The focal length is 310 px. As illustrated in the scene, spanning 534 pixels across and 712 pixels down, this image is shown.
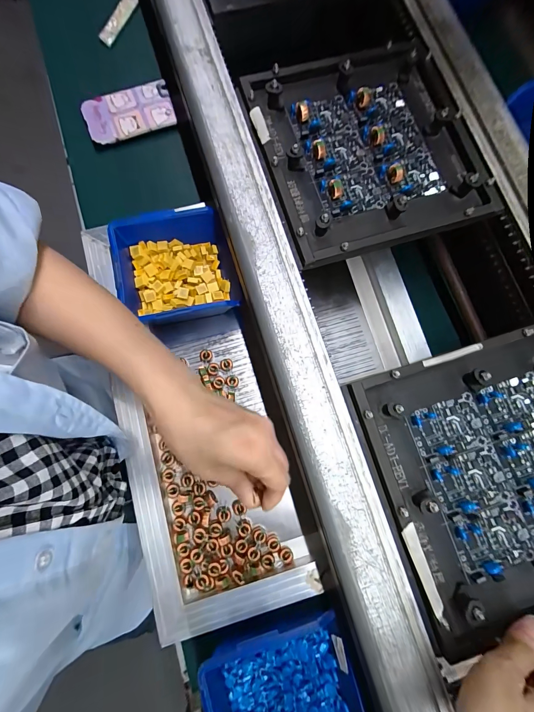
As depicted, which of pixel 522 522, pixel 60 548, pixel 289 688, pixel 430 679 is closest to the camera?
pixel 60 548

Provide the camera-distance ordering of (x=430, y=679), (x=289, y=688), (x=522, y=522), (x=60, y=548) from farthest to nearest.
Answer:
1. (x=289, y=688)
2. (x=522, y=522)
3. (x=430, y=679)
4. (x=60, y=548)

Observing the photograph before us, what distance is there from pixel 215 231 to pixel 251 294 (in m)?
0.14

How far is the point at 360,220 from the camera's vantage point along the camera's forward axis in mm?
312

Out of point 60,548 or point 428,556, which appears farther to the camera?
point 428,556

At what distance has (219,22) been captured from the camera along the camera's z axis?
14.65 inches

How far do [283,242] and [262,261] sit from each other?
3.1cm

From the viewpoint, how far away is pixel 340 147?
0.33m

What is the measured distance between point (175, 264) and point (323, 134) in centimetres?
21.6

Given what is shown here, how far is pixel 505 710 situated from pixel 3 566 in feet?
0.95

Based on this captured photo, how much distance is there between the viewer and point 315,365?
10.67 inches

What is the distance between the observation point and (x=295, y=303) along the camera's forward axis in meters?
0.28

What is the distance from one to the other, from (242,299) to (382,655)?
1.084ft

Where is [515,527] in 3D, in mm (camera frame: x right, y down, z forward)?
(206, 142, 259)

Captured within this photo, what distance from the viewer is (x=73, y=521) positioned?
0.20m

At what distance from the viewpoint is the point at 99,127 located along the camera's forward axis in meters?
0.44

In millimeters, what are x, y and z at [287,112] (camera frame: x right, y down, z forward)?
(22, -263, 338)

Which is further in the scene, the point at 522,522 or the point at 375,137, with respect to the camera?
the point at 375,137

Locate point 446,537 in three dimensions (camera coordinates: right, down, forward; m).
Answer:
(0.147, 0.149, 0.258)

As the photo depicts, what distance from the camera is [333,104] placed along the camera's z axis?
344mm

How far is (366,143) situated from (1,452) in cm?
40.6

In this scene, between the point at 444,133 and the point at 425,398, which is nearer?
the point at 425,398

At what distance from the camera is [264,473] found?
0.22 m
